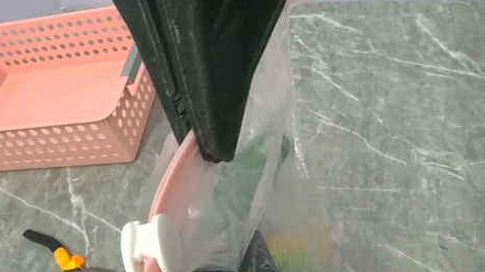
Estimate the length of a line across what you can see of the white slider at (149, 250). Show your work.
Real span ≈ 1.5 cm
Edge pixels: (122, 257), (182, 244)
Span in pixels = √((182 - 122)² + (257 - 244)²) = 61 px
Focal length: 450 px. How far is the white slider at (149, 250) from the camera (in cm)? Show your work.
Distance from the camera = focal length × real span / span in pixels = 450 × 1.5 / 61 = 11.1 cm
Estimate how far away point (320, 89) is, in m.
0.532
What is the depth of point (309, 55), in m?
0.571
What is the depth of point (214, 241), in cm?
12.5
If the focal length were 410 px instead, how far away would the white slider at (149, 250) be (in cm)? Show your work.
Distance from the camera = focal length × real span / span in pixels = 410 × 1.5 / 61 = 10.1 cm
